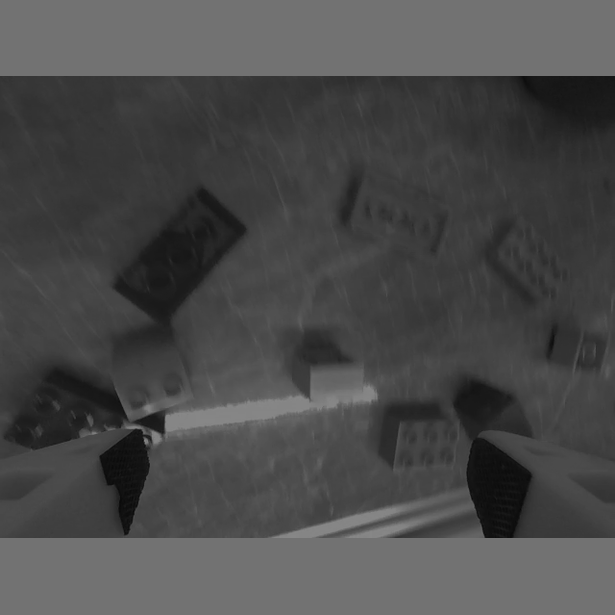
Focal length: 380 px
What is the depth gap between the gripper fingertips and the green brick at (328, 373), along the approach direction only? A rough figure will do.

About 10 centimeters along the axis.

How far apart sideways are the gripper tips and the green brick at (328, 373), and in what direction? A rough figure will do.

1 centimeter to the right, approximately.

